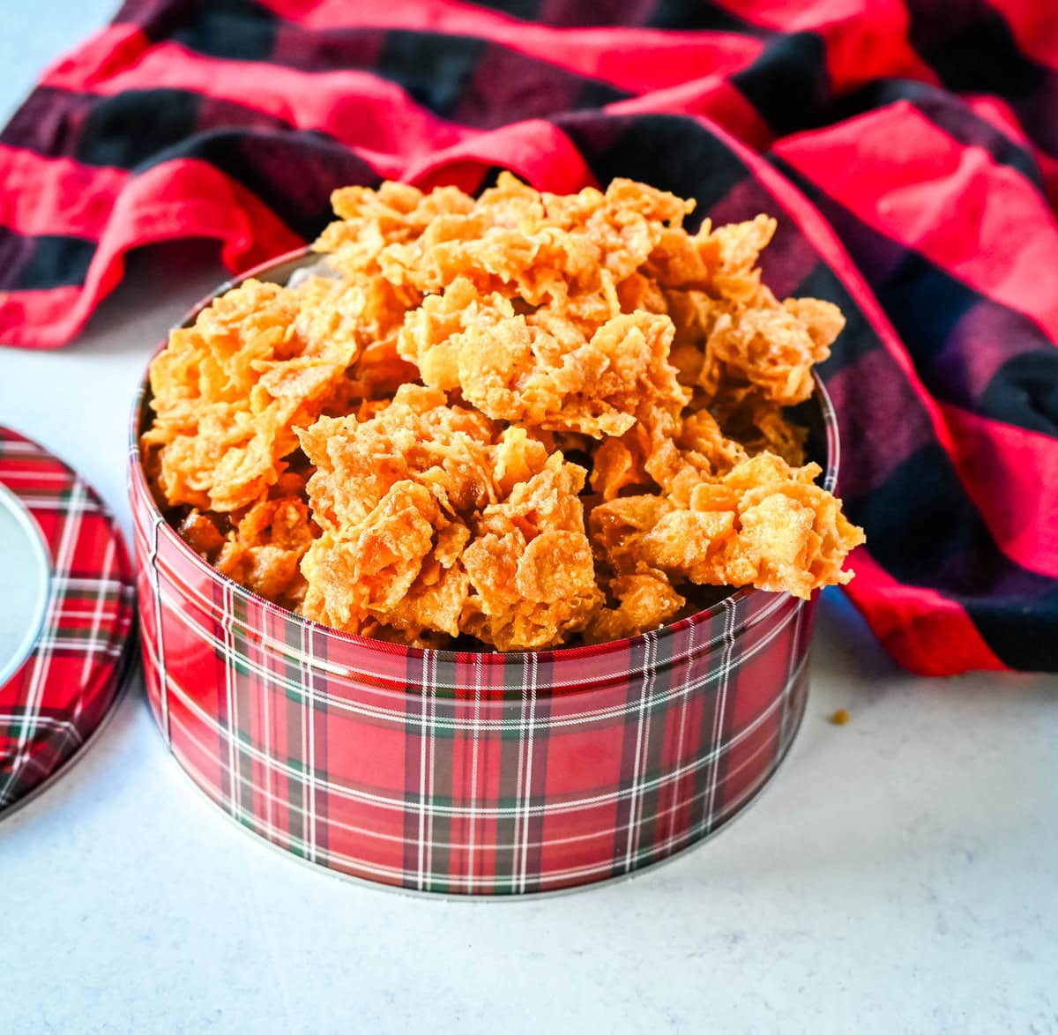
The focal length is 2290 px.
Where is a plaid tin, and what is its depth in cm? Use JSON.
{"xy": [464, 724], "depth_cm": 58.8}
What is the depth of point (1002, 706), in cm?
70.9
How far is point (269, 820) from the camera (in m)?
0.639
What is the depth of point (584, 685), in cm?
58.4
